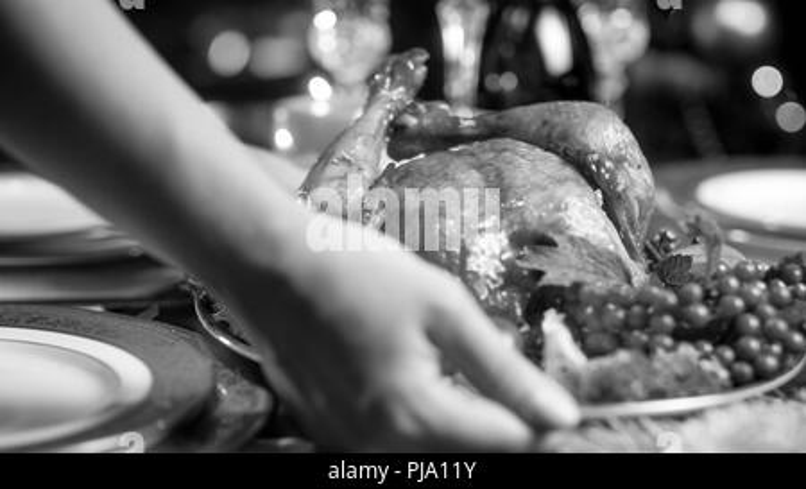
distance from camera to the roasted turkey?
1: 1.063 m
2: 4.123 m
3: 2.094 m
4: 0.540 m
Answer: 1
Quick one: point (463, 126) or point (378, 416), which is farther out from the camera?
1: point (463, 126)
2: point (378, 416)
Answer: 1
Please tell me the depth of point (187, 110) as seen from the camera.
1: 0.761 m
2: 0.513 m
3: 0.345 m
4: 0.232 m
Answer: 1
